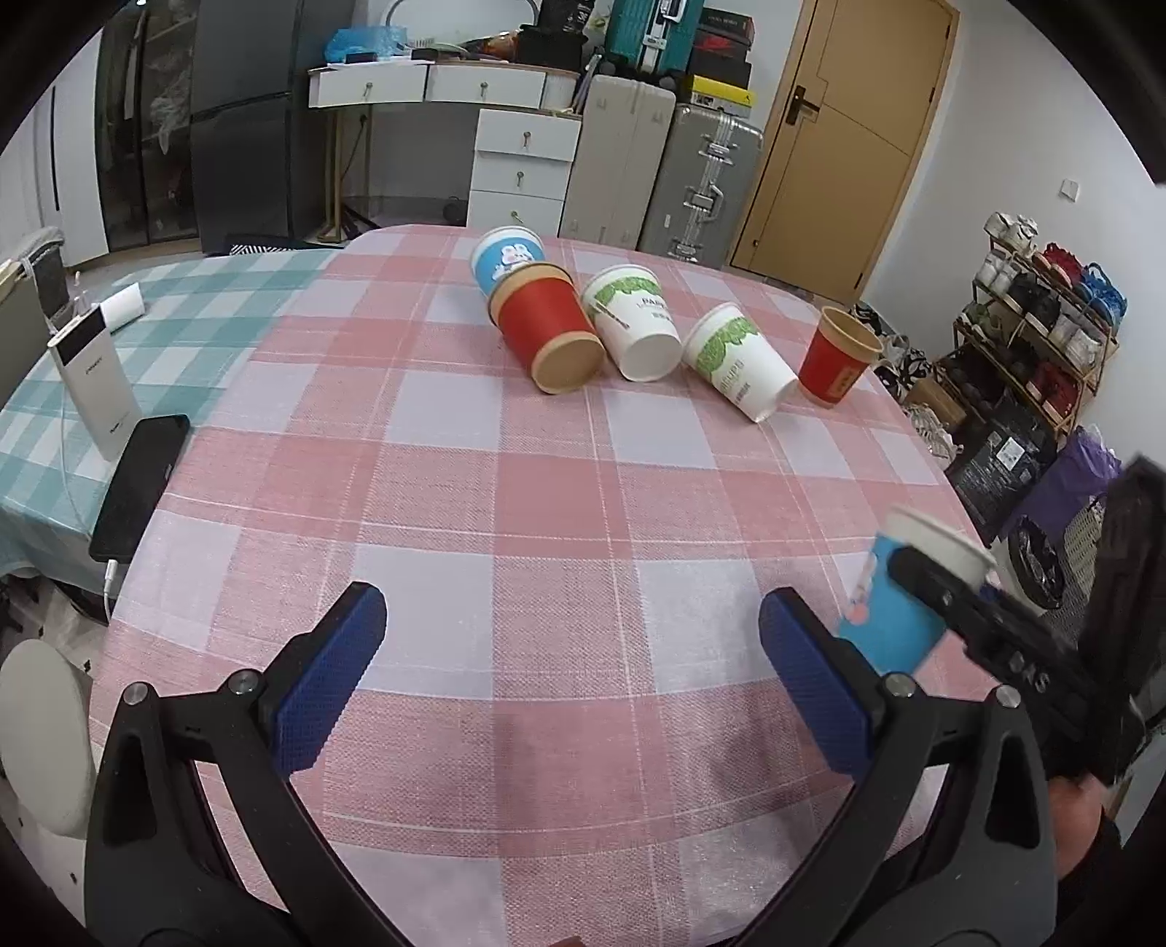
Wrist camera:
**Determine the physical width of the red cup at pixel (554, 331).**
6 centimeters

